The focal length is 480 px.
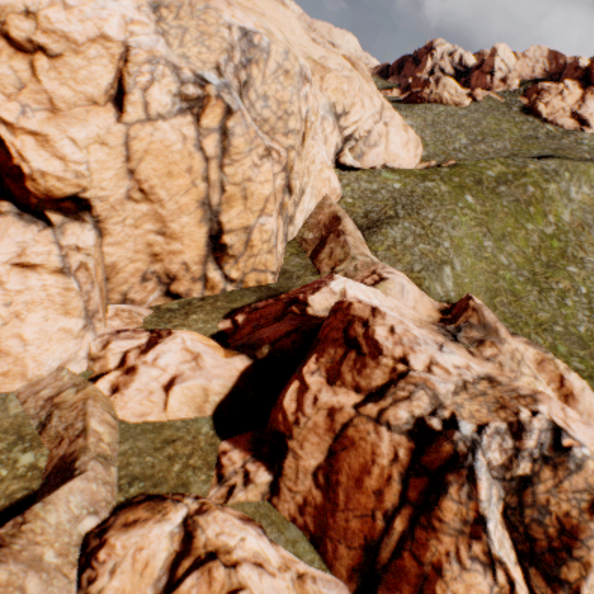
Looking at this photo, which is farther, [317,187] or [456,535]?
[317,187]

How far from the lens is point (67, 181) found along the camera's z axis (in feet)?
69.7

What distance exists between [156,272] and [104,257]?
123 inches

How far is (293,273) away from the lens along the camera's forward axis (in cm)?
3286

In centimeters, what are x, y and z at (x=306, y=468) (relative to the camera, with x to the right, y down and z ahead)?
(47, 624, 1820)

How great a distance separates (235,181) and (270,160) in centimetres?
263

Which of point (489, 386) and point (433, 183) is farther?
point (433, 183)

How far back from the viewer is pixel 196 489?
18461 millimetres

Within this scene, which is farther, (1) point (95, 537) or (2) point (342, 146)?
(2) point (342, 146)

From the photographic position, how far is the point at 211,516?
1654cm

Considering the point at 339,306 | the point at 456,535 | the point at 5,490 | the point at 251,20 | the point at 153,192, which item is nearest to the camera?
the point at 456,535

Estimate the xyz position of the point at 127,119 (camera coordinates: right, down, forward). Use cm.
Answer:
(-726, -781, 2186)

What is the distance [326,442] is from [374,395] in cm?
251

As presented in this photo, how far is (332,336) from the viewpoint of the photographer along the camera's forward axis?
21.5 m

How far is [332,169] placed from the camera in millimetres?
40275

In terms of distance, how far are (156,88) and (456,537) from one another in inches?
852

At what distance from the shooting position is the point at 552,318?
3607cm

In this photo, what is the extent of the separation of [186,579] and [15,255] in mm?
14584

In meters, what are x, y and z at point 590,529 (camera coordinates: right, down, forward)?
(9.23, 7.30, 14.44)

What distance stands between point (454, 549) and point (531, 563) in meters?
2.47

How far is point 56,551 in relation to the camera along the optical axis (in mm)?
15120

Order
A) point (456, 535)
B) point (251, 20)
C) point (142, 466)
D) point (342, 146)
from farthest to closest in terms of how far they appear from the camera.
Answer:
point (342, 146) > point (251, 20) > point (142, 466) > point (456, 535)

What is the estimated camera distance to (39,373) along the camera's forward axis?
2137cm
